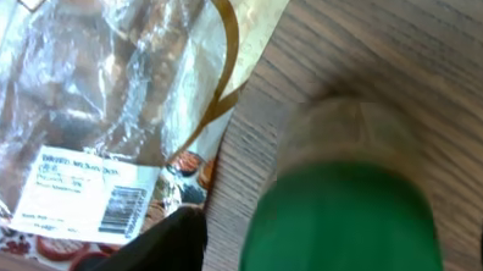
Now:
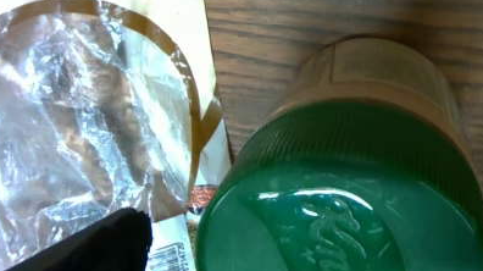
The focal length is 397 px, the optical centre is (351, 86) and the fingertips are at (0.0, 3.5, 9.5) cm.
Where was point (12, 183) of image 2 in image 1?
[32, 74]
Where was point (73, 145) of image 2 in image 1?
[112, 71]
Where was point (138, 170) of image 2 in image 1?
[147, 116]
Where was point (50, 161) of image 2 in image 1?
[82, 74]
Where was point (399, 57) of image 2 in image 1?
[402, 135]
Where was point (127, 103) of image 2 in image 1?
[167, 58]
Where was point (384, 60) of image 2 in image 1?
[396, 134]
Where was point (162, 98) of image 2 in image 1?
[202, 71]
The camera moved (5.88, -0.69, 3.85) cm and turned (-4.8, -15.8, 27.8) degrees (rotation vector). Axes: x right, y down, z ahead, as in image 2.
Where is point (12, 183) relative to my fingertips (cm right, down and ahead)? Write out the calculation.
In image 1: (32, 74)
Lens distortion: small
With the camera's turn undone = (32, 74) rotated by (4.8, 15.8, -27.8) degrees = (199, 149)
Disparity in x = 199 - 12 = 187 px
Pixels from centre = 199 - 351 = -152 px
Depth = (focal length · move right - pixels from centre · move ahead) / disparity = (397 · 5.88 - (-152) · 3.85) / 187 = (2334.36 - (-585.2)) / 187 = 2919.56 / 187 = 15.6 cm
Right of the camera ≈ -13.5 cm
Down from the camera ≈ 3.9 cm
Offset = (right, down, depth) - fingertips = (-13.5, 3.9, 15.6) - (0.0, 3.5, 9.5) = (-13.5, 0.4, 6.1) cm
Is that point where the fingertips would close? no
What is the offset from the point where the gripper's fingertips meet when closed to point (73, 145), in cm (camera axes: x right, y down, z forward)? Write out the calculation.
In image 1: (112, 71)
Lens distortion: small
With the camera's turn undone = (112, 71) rotated by (4.8, 15.8, -27.8) degrees = (250, 118)
Disparity in x = 250 - 73 = 177 px
Pixels from centre = 250 - 351 = -101 px
Depth = (focal length · move right - pixels from centre · move ahead) / disparity = (397 · 5.88 - (-101) · 3.85) / 177 = (2334.36 - (-388.85)) / 177 = 2723.21 / 177 = 15.4 cm
Right of the camera = (x - centre x) · depth / focal length = (73 - 351) · 15.4 / 397 = -10.8 cm
Down from the camera = (y - centre y) · depth / focal length = (145 - 86) · 15.4 / 397 = 2.3 cm
Offset = (right, down, depth) - fingertips = (-10.8, 2.3, 15.4) - (0.0, 3.5, 9.5) = (-10.8, -1.2, 5.9) cm
Is that point where the fingertips would close? no
